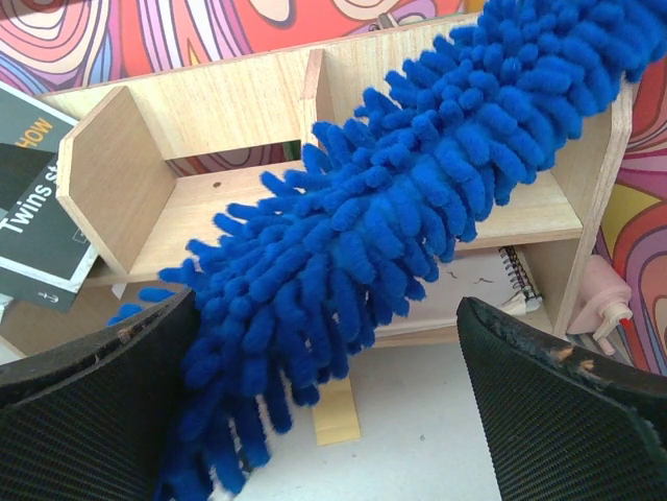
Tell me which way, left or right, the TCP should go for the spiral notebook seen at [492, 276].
Right.
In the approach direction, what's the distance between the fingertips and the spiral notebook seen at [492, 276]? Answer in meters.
0.168 meters.
